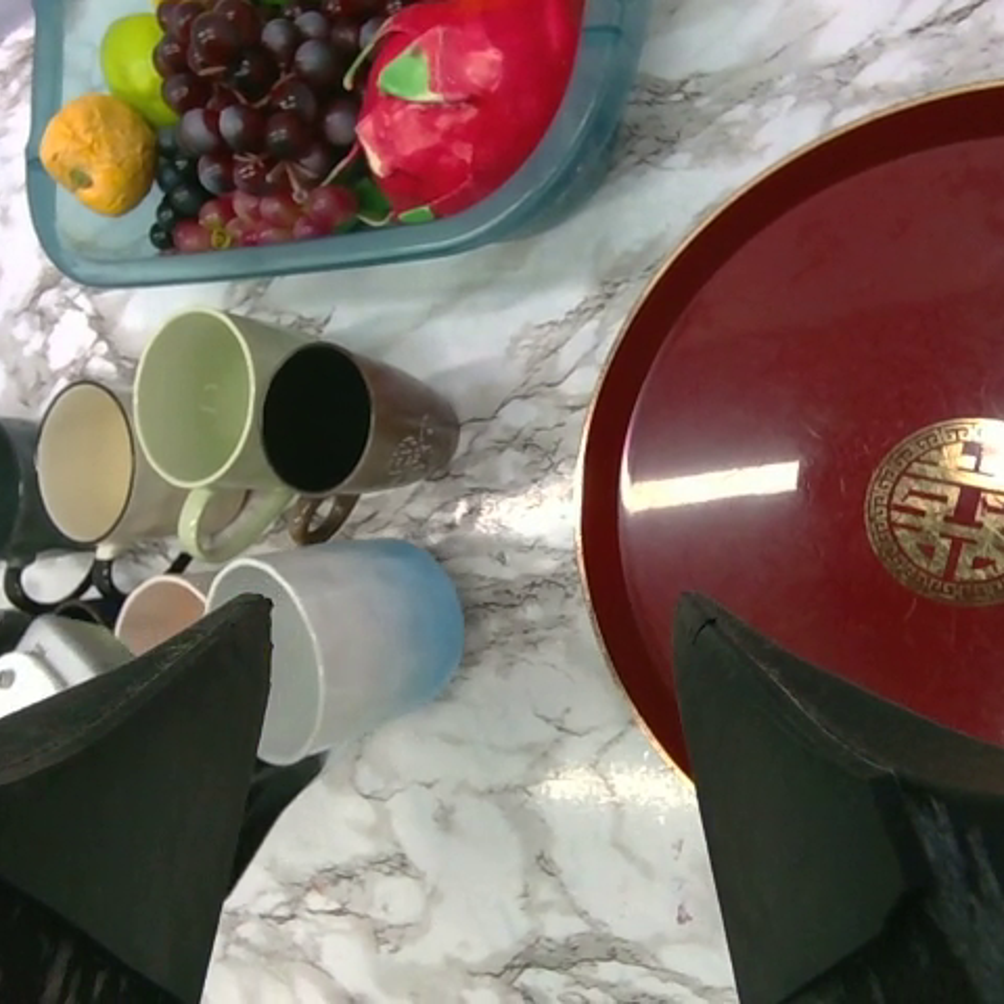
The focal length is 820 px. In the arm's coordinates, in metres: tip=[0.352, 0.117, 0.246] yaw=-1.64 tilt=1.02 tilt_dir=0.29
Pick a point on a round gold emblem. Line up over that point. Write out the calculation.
Round gold emblem: at (969, 507)
Going straight down, the gripper lands at: (759, 573)
Error right in the image ≈ 0.078 m
Error up in the image ≈ 0.025 m
Image right, in the arm's axes = (cos(yaw), sin(yaw)) = (cos(-1.64), sin(-1.64)) = (-0.069, -0.998)
Image up, in the arm's axes = (-sin(yaw), cos(yaw)) = (0.998, -0.069)
Move = error right × image right + error up × image up = 0.078 × (-0.069, -0.998) + 0.025 × (0.998, -0.069) = (0.020, -0.080) m
New position = tip + move = (0.352, 0.117) + (0.020, -0.080) = (0.372, 0.037) m
Distance to move = √(0.020² + (-0.080)²) = 0.082 m
Already lined up (within 0.02 m)? 0.082 ≥ 0.02, so no
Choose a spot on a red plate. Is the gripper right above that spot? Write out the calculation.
Red plate: at (877, 429)
Going straight down, the gripper lands at: (759, 573)
Error right in the image ≈ 0.047 m
Error up in the image ≈ 0.057 m
Image right, in the arm's axes = (cos(yaw), sin(yaw)) = (cos(-1.64), sin(-1.64)) = (-0.069, -0.998)
Image up, in the arm's axes = (-sin(yaw), cos(yaw)) = (0.998, -0.069)
Move = error right × image right + error up × image up = 0.047 × (-0.069, -0.998) + 0.057 × (0.998, -0.069) = (0.054, -0.051) m
New position = tip + move = (0.352, 0.117) + (0.054, -0.051) = (0.406, 0.066) m
Distance to move = √(0.054² + (-0.051)²) = 0.074 m
Lined up (within 0.02 m)? 0.074 ≥ 0.02, so no
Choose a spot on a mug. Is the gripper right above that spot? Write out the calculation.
Mug: at (364, 615)
Going straight down, the gripper lands at: (759, 573)
Error right in the image ≈ -0.138 m
Error up in the image ≈ -0.015 m
Image right, in the arm's axes = (cos(yaw), sin(yaw)) = (cos(-1.64), sin(-1.64)) = (-0.069, -0.998)
Image up, in the arm's axes = (-sin(yaw), cos(yaw)) = (0.998, -0.069)
Move = error right × image right + error up × image up = -0.138 × (-0.069, -0.998) + (-0.015) × (0.998, -0.069) = (-0.005, 0.139) m
New position = tip + move = (0.352, 0.117) + (-0.005, 0.139) = (0.347, 0.256) m
Distance to move = √((-0.005)² + 0.139²) = 0.139 m
Lined up (within 0.02 m)? 0.139 ≥ 0.02, so no
